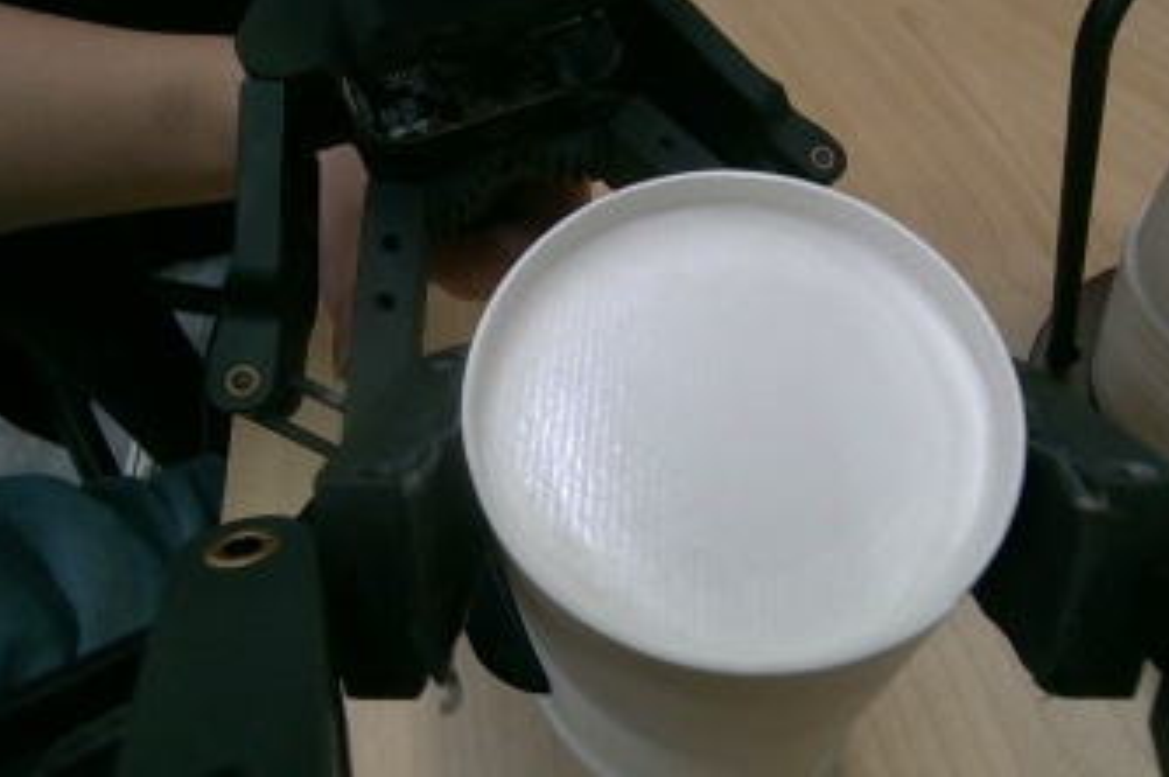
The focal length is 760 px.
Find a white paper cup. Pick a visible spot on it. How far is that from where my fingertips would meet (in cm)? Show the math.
Where the fingertips would meet: pixel (709, 400), depth ≈ 11.2 cm
White paper cup: pixel (747, 435), depth ≈ 7.6 cm
Forward = object depth − fingertip depth = 7.6 − 11.2 = -3.6 cm
Right of the fingertips ≈ 0.1 cm
Down from the fingertips ≈ 0.1 cm
Total distance = √(forward² + right² + down²) = √((-3.6)² + 0.1² + 0.1²) = 3.6 cm
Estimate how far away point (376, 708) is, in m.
0.231
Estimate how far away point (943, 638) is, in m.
0.198
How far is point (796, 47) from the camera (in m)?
0.367
